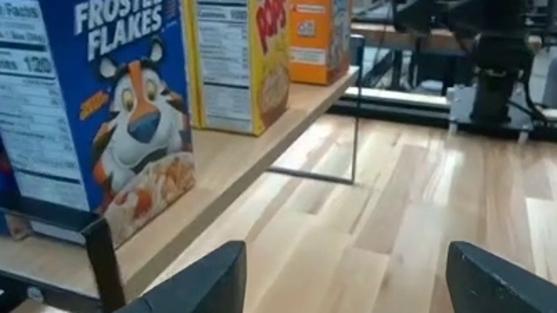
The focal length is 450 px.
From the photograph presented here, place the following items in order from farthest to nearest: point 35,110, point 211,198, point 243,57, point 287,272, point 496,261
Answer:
point 287,272 > point 243,57 > point 211,198 > point 35,110 > point 496,261

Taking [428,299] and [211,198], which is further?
[428,299]

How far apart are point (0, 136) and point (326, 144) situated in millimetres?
530

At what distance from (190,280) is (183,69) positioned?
0.517ft

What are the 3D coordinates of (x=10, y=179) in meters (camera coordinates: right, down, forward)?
(-0.111, 0.010, 0.193)

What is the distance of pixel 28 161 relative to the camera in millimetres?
183

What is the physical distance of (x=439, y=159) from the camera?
624 mm

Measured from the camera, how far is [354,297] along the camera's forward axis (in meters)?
0.374

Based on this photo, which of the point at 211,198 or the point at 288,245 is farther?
the point at 288,245

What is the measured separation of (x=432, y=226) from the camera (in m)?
0.470

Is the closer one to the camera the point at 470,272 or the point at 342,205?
the point at 470,272

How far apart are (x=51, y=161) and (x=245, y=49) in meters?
0.147

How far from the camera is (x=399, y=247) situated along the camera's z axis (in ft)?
1.435

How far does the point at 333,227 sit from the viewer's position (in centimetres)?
47.3

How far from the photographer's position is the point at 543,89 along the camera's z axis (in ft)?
5.382

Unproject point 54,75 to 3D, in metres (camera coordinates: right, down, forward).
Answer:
(-0.076, -0.027, 0.160)

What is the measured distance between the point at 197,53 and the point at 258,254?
0.693 feet

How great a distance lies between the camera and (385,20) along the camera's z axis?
1881 millimetres

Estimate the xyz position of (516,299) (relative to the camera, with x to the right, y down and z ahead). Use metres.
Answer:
(0.041, 0.025, 0.072)

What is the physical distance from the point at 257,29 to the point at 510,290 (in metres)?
0.243

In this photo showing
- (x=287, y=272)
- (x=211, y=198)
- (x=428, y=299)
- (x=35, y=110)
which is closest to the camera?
(x=35, y=110)

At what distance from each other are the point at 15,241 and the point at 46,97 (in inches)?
2.96

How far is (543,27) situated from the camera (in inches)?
16.99
